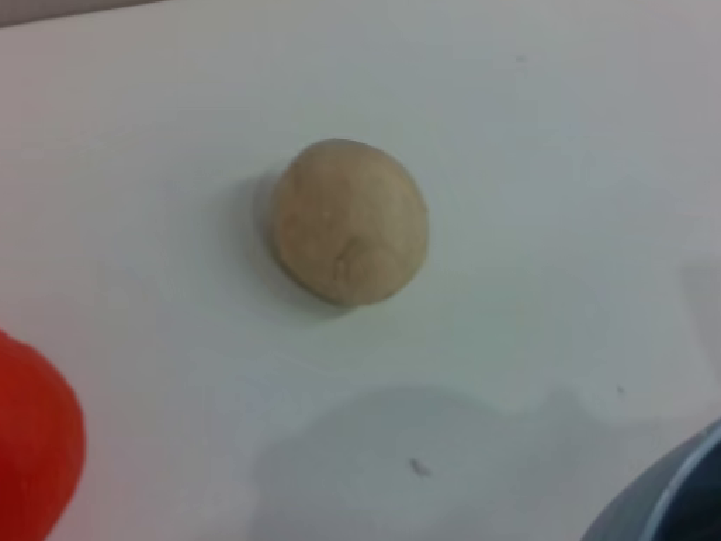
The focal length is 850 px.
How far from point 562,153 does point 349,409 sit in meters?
0.20

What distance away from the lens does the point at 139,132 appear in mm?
326

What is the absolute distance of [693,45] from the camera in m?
0.54

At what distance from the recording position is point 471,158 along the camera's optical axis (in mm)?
402

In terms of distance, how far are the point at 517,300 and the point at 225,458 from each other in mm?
153

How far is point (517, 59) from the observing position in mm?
456

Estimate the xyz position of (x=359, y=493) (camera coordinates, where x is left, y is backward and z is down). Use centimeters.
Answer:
(0.1, -29.0, 7.6)

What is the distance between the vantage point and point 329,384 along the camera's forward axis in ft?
1.00

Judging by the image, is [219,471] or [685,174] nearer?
[219,471]

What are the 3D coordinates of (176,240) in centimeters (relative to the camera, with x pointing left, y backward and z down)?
(6.7, -30.8, -1.1)

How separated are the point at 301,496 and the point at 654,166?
0.28 metres

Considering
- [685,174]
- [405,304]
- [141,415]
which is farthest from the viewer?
[685,174]

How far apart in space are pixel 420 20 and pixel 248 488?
0.868ft

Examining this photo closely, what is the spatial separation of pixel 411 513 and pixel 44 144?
0.603 ft

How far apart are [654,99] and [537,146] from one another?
10.8 centimetres

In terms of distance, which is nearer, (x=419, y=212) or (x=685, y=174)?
(x=419, y=212)

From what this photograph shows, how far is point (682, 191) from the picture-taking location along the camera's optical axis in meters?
0.46

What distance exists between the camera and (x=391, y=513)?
0.956 feet

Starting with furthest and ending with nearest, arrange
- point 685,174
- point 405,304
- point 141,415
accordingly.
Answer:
point 685,174 → point 405,304 → point 141,415

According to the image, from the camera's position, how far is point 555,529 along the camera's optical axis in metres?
0.32

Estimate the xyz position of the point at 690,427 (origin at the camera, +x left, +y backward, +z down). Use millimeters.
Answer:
(-141, -375, 68)

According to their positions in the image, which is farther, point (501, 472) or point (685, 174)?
point (685, 174)

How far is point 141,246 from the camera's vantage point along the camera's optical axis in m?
0.30
